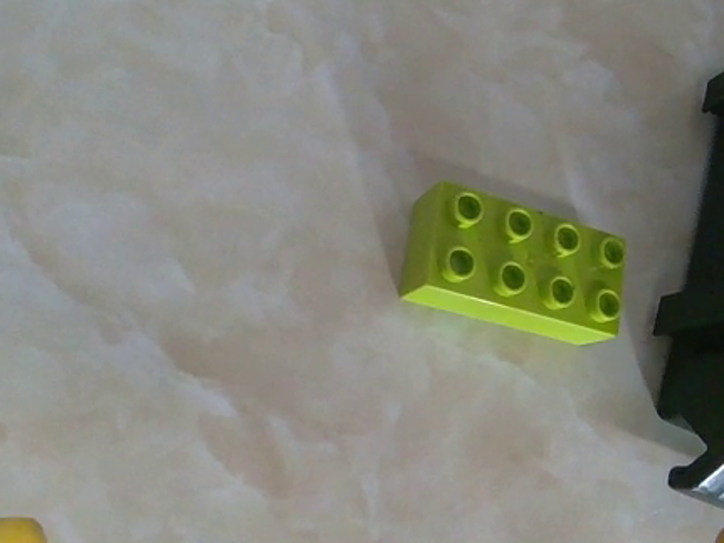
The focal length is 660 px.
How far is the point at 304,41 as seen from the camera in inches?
8.06

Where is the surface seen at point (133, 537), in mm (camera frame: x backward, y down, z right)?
(-158, 65, -56)

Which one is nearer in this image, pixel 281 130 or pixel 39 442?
pixel 39 442

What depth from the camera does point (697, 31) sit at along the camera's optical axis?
10.26 inches

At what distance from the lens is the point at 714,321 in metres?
0.193

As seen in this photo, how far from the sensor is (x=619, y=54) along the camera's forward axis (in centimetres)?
24.4

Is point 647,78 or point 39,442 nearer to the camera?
point 39,442

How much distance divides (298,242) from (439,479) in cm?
7.9

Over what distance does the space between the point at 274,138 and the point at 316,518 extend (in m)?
0.107

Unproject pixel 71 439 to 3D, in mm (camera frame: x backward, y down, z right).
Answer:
(-159, 41, -71)

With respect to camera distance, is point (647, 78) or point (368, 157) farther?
point (647, 78)

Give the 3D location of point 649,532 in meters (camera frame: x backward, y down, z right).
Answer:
(-0.203, 0.083, 0.092)

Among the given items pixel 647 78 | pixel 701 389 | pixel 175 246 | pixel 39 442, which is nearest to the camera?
pixel 39 442

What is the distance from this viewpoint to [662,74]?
25.0 centimetres

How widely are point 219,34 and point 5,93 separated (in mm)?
60

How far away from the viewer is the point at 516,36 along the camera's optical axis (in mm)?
231

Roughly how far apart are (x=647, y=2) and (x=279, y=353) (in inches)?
7.73

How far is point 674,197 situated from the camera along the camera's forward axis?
0.779ft

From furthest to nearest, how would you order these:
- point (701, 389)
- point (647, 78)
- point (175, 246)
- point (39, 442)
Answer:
point (647, 78)
point (701, 389)
point (175, 246)
point (39, 442)

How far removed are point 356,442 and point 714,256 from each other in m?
0.134

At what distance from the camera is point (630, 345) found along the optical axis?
21.7 centimetres

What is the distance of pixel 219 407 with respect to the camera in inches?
6.76

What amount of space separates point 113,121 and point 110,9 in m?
0.033
